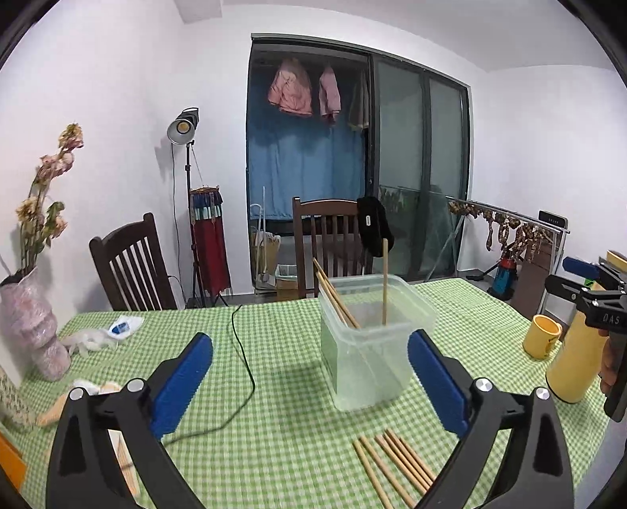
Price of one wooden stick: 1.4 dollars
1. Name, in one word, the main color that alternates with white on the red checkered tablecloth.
Green
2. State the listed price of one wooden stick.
One wooden stick is listed at 1.4 dollars.
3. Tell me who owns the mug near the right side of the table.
I can't tell from the photo who owns the mug.
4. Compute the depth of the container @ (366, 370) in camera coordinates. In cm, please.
30.5 centimeters.
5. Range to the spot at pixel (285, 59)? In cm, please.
198.2 centimeters.
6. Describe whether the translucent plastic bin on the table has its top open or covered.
The bin's top is open, with sticks poking out of it.
